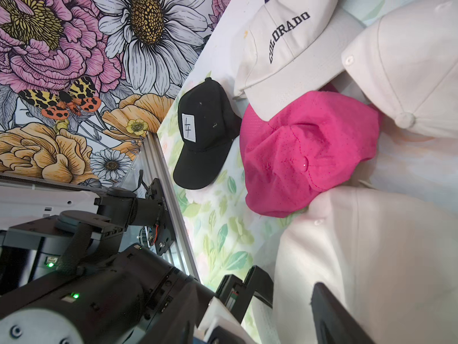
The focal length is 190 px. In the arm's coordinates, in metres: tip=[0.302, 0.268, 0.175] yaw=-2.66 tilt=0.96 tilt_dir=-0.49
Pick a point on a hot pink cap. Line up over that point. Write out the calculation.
Hot pink cap: pixel (302, 152)
Going straight down, the gripper lands at: (307, 274)
Offset right in the picture: about -0.017 m
Offset up in the picture: about 0.108 m
Picture right, in the arm's axes = (cos(yaw), sin(yaw)) = (cos(-2.66), sin(-2.66)) = (-0.886, -0.463)
Picture up, in the arm's axes = (-sin(yaw), cos(yaw)) = (0.463, -0.886)
Move = offset right * picture right + offset up * picture up = -0.017 * (-0.886, -0.463) + 0.108 * (0.463, -0.886) = (0.065, -0.088) m
Target = tip + move = (0.302, 0.268) + (0.065, -0.088) = (0.367, 0.180) m
Length of the move = sqrt(0.065^2 + (-0.088)^2) = 0.109 m
Lined up before the move (within 0.02 m)? 0.109 >= 0.02, so no
